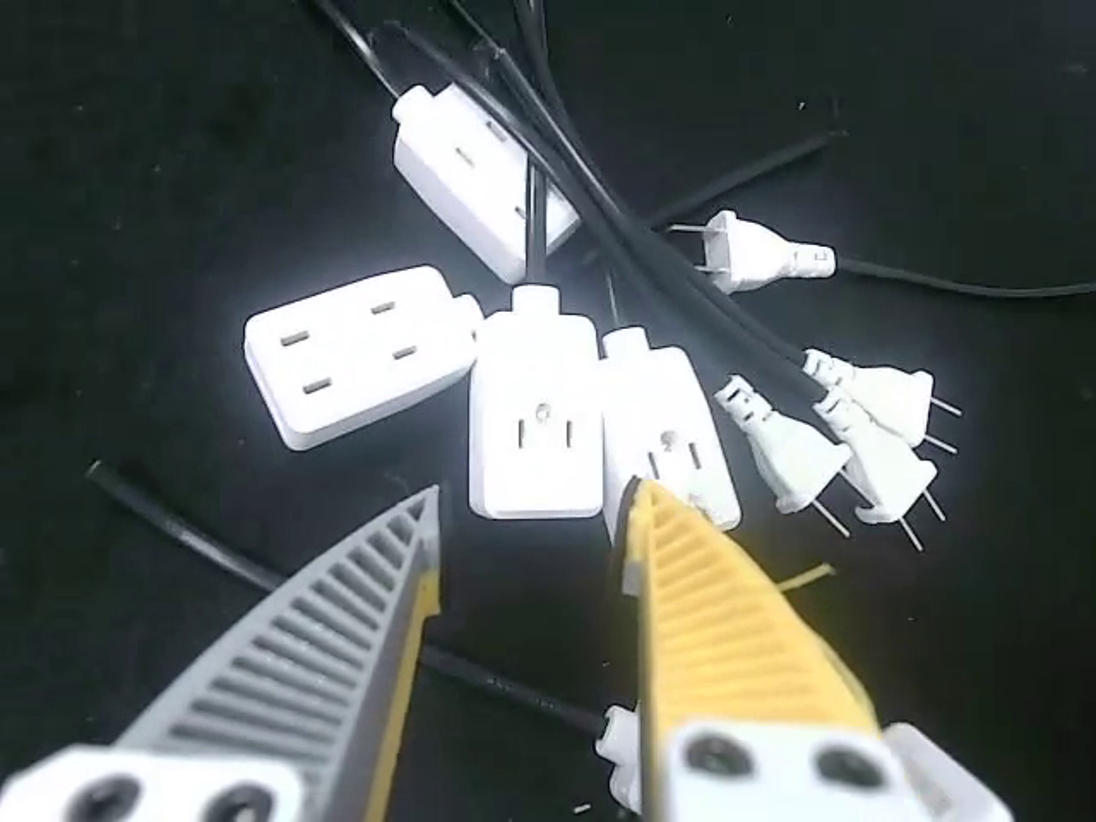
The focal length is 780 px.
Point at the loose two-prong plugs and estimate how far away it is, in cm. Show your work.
Location: (778, 449)
Opposite edges: (769, 486), (808, 426)
Apparent size = √((808 - 769)² + (486 - 426)²) = 72 px
Physical size ≈ 1.9 cm
Depth = focal length · physical size / apparent size = 780 · 1.9 / 72 = 20.6 cm
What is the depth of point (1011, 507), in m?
0.234
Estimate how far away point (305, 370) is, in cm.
17.2
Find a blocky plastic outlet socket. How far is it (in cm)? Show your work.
Location: (360, 350)
Opposite edges: (261, 390), (475, 302)
Apparent size = √((475 - 261)² + (390 - 302)²) = 231 px
Physical size ≈ 5.5 cm
Depth = focal length · physical size / apparent size = 780 · 5.5 / 231 = 18.6 cm
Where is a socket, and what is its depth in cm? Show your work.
Location: (536, 427)
Opposite edges: (536, 285), (536, 518)
Apparent size = 518 - 285 = 233 px
Physical size ≈ 5.6 cm
Depth = focal length · physical size / apparent size = 780 · 5.6 / 233 = 18.7 cm
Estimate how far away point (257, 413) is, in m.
0.188
